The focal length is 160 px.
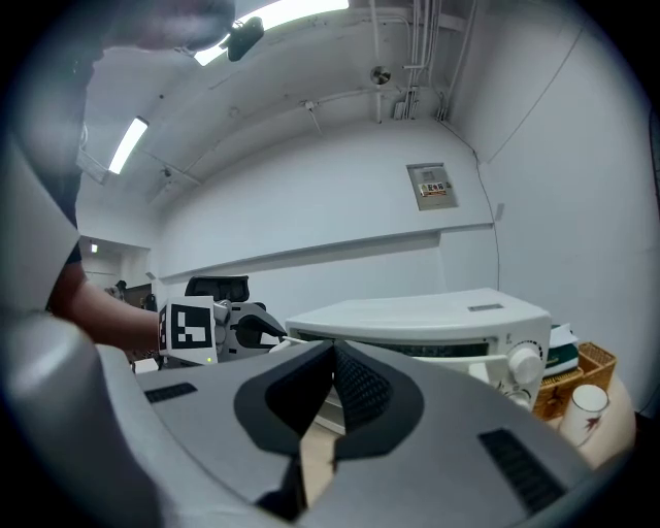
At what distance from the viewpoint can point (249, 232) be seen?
1.772m

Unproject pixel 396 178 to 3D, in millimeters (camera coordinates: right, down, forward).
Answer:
(672, -888, 1451)

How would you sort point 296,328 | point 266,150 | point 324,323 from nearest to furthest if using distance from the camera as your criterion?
point 324,323, point 296,328, point 266,150

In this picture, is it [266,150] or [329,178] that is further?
[266,150]

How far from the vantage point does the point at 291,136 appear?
176.1 cm

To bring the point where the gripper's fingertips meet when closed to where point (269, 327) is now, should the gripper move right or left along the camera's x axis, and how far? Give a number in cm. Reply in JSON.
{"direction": "left", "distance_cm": 10.3}

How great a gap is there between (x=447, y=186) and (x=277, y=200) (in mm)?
1906

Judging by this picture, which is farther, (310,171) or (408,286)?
(310,171)

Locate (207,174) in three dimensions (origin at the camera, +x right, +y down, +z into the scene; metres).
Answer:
(-2.149, -1.530, 2.042)

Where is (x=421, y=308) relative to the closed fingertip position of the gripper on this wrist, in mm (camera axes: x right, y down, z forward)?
(168, 30, 148)

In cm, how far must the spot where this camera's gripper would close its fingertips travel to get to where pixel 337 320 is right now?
16.7

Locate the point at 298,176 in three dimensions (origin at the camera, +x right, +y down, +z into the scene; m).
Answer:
(-0.404, -1.033, 1.695)

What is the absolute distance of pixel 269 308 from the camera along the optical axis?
1.747 metres

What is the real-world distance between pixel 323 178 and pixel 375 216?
0.734 metres

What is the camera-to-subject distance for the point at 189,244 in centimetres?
205.8

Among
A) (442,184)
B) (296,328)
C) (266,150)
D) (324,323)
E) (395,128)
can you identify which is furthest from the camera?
(266,150)

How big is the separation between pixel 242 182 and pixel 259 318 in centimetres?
237.2

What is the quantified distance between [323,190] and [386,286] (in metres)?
1.214

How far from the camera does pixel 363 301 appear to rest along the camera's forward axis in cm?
43.4

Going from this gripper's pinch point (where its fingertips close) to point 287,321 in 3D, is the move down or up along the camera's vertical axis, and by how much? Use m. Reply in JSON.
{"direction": "down", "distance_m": 0.068}

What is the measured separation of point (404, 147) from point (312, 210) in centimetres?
130.3

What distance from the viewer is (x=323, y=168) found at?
1.636 m

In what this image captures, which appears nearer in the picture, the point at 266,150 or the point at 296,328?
the point at 296,328

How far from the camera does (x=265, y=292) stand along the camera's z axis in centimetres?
177.5

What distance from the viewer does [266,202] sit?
1.757 m

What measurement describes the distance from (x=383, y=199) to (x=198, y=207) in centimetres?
288.7

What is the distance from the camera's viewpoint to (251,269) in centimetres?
184.6
